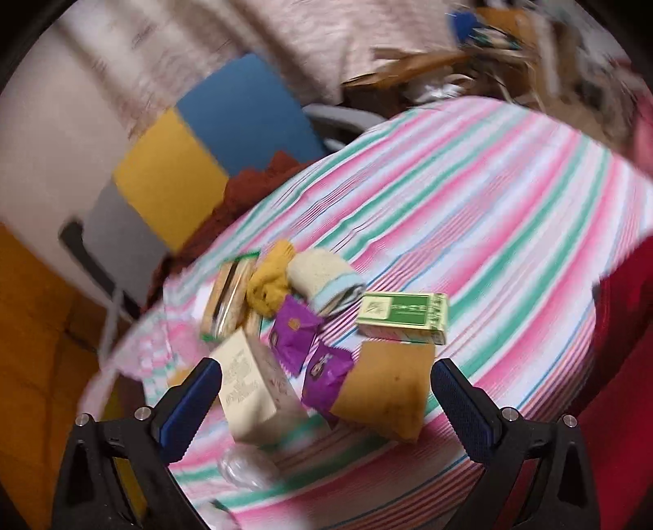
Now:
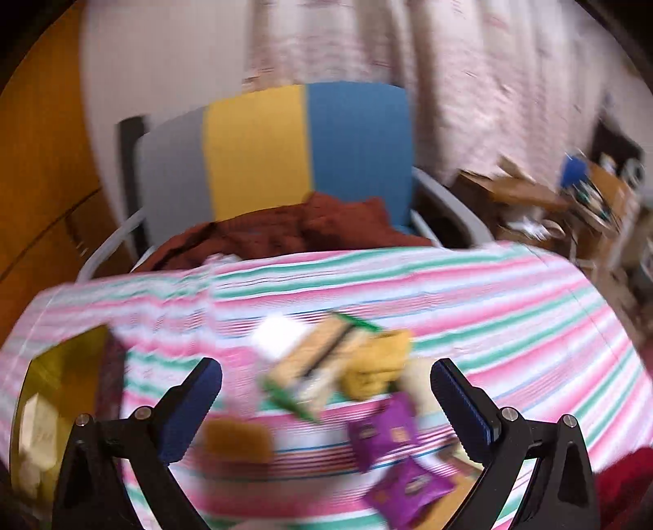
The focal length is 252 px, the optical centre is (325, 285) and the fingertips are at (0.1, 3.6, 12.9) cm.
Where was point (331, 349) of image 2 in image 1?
[227, 286]
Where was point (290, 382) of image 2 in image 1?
[209, 327]
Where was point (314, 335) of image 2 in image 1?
[216, 284]
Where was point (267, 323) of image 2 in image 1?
[198, 298]
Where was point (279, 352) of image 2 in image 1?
[203, 311]
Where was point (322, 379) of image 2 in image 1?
[225, 312]
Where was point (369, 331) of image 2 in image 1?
[253, 257]
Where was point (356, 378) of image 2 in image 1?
[256, 297]
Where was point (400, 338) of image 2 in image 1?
[278, 247]
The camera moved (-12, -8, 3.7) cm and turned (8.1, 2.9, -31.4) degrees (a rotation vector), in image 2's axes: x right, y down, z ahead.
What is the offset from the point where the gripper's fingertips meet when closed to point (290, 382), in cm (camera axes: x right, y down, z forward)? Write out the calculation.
Same point in image 1: (209, 327)
Lens distortion: too large to triangulate
Depth ≈ 20.0 cm
Right of the camera ≈ -2.9 cm
Down from the camera ≈ 8.2 cm
From the fingertips = (right, down, depth) - fingertips = (-2.9, 8.2, 20.0) - (0.1, 3.6, 12.9) = (-3.0, 4.6, 7.1) cm
Is that point where the fingertips would close? no
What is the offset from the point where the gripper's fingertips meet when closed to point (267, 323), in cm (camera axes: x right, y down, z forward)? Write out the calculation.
Same point in image 1: (198, 298)
Lens distortion: too large to triangulate
Depth ≈ 27.7 cm
Right of the camera = (x - centre x) · depth / focal length = (267 - 325) · 27.7 / 252 = -6.4 cm
Down from the camera = (y - centre y) · depth / focal length = (323 - 285) · 27.7 / 252 = 4.2 cm
From the fingertips = (right, down, depth) - fingertips = (-6.4, 4.2, 27.7) - (0.1, 3.6, 12.9) = (-6.5, 0.6, 14.8) cm
Is that point where the fingertips would close? no
